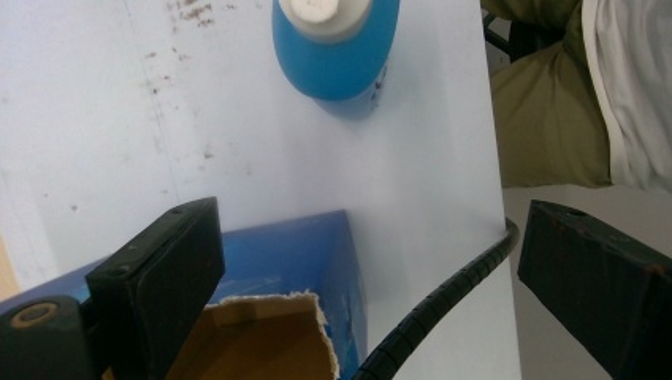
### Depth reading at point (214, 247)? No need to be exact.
93 millimetres

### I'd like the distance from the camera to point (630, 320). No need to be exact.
64 millimetres

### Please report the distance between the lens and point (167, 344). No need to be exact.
69 millimetres

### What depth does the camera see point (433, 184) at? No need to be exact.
310 millimetres

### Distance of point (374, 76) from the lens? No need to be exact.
150 millimetres

